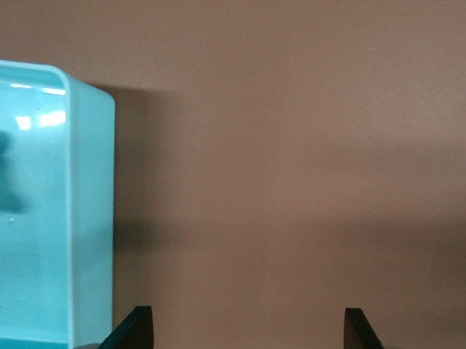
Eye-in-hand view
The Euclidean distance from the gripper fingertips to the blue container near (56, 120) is 31 cm.
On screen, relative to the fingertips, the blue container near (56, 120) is higher.
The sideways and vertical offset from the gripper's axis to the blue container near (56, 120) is 21 cm to the left and 13 cm up.
